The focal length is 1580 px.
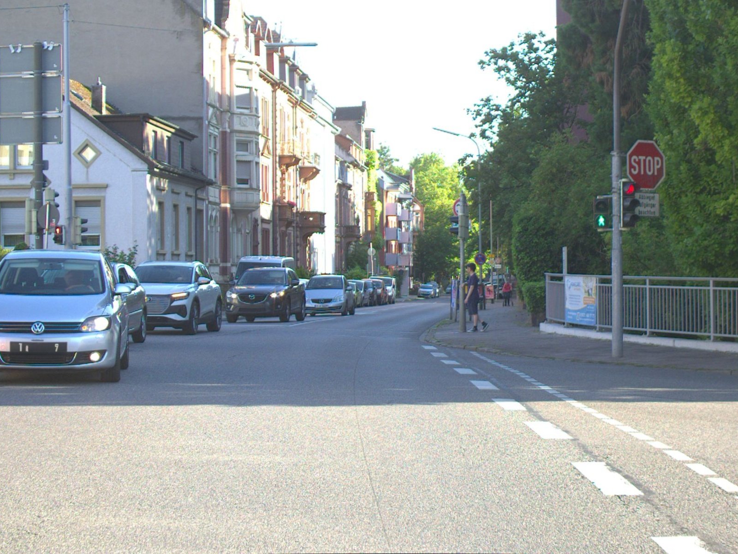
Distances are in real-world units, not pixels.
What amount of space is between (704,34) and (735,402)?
9.98 meters

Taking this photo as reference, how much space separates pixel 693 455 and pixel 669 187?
16.8 meters

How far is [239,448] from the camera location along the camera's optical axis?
39.8 feet

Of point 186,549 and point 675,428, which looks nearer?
point 186,549

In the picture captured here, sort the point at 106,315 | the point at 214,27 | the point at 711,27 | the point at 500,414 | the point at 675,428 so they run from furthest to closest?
the point at 214,27 → the point at 711,27 → the point at 106,315 → the point at 500,414 → the point at 675,428

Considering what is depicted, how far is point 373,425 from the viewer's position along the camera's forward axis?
1380cm

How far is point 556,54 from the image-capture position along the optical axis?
56058 millimetres

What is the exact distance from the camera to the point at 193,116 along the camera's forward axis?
74.4 meters

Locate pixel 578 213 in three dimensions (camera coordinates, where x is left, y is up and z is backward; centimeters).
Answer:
(-581, 173, -4379)

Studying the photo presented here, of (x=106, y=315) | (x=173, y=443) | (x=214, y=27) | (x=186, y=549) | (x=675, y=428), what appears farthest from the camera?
(x=214, y=27)

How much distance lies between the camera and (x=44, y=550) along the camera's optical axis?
26.1 ft

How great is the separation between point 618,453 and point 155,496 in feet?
12.6

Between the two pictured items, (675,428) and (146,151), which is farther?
(146,151)

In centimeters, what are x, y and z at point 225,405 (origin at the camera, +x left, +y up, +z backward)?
(141, -126, -1559)

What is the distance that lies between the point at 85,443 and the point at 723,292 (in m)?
19.6

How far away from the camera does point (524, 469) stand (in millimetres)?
10975

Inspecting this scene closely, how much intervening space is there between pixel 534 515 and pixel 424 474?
1723mm

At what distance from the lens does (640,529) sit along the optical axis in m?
8.62

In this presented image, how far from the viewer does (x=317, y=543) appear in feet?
27.2

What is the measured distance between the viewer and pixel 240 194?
79.0 m

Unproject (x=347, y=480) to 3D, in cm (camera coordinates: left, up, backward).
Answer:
(14, -133, -1038)

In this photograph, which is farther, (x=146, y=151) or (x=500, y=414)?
(x=146, y=151)

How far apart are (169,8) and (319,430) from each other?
208 feet
